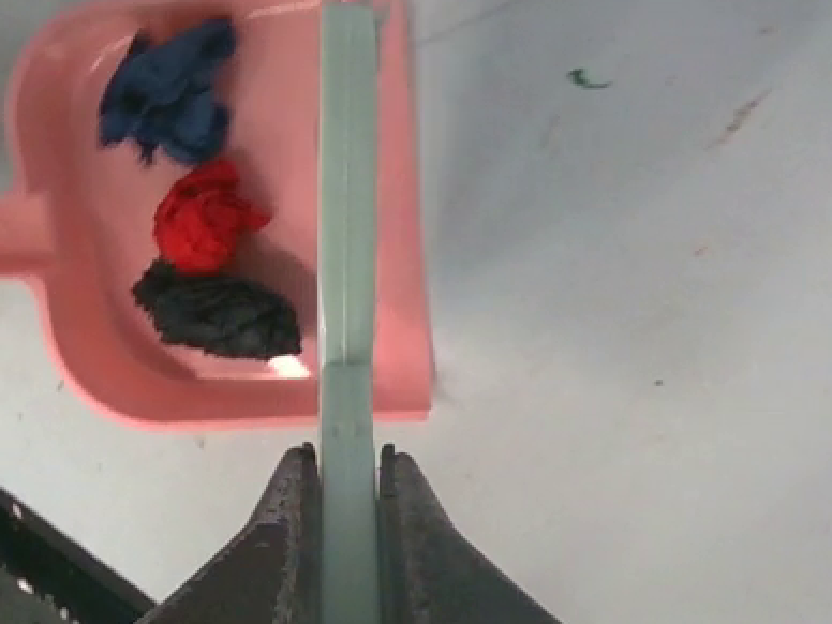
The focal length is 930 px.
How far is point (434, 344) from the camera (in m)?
0.312
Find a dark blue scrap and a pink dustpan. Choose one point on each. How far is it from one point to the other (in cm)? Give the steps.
Dark blue scrap: at (164, 110), depth: about 28.6 cm
Pink dustpan: at (63, 234), depth: about 31.4 cm
Difference across the image: about 5.3 cm
Depth difference = 31.4 - 28.6 = 2.8 cm
Straight-line distance = sqrt(difference across the image^2 + depth difference^2) = sqrt(5.3^2 + 2.8^2) = 6.0 cm
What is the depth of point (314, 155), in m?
0.303
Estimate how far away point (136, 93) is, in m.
0.286
